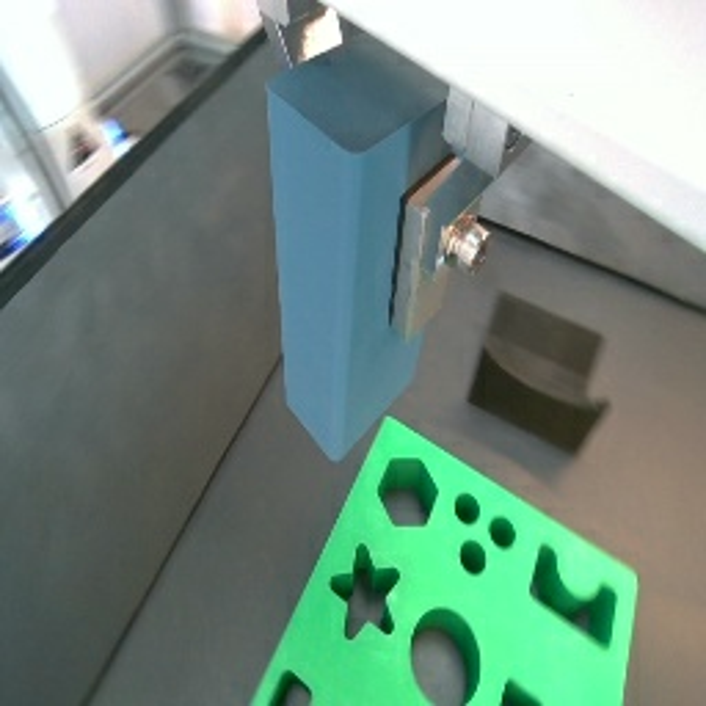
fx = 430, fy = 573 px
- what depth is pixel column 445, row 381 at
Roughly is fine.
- 49cm.
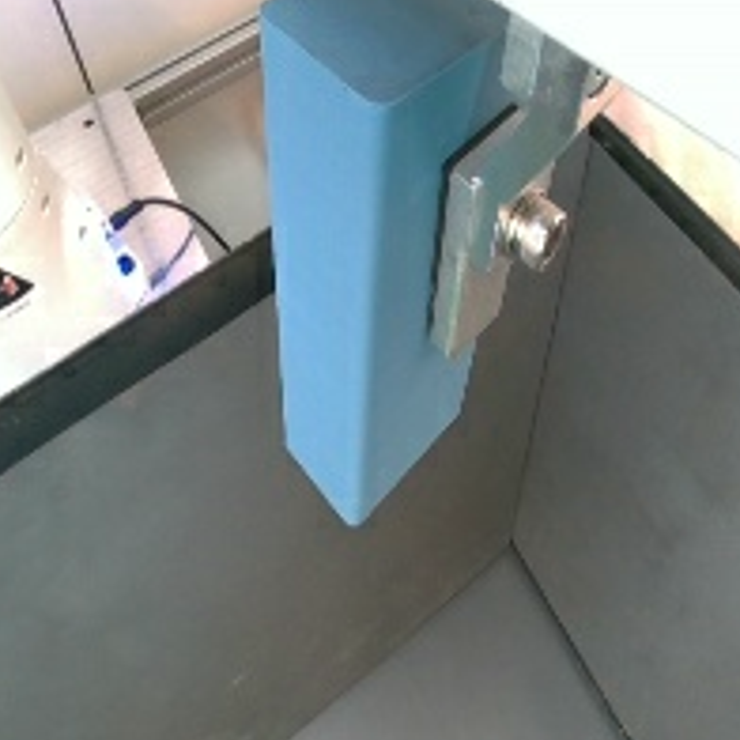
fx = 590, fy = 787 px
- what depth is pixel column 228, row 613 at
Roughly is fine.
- 37cm.
